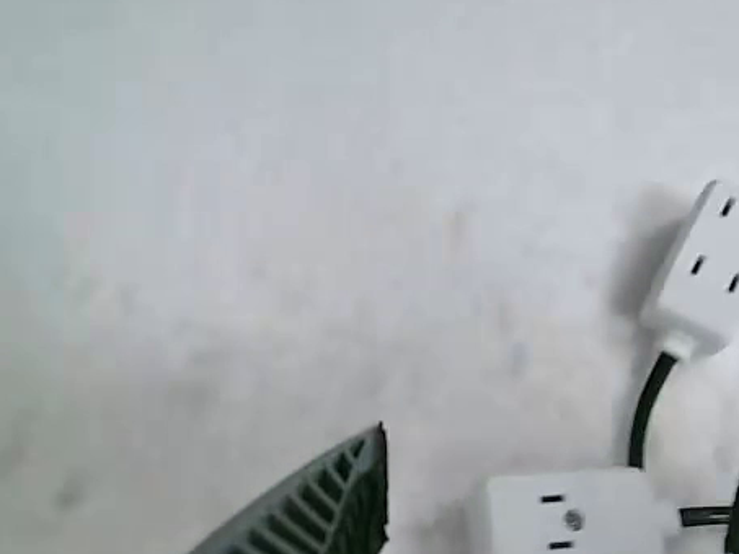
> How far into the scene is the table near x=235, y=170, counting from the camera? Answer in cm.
The camera is 22.6 cm from the table near x=235, y=170.
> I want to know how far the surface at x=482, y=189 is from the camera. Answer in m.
That's 0.220 m.
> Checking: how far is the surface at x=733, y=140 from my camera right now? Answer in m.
Looks like 0.221 m.
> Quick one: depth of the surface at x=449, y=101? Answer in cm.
I'd estimate 23.0 cm.
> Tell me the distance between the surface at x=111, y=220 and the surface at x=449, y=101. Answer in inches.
Roughly 4.2 in in a straight line.
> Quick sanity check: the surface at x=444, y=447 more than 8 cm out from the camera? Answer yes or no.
Yes.
